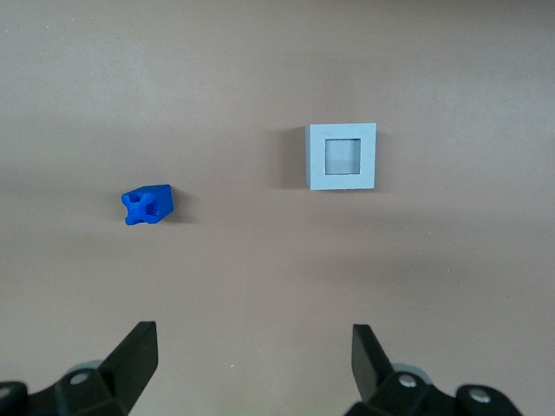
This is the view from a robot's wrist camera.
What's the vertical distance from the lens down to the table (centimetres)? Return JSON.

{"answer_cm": 54}

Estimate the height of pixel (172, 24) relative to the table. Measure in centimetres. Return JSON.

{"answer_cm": 0}

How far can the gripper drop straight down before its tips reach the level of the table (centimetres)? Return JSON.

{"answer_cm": 40}

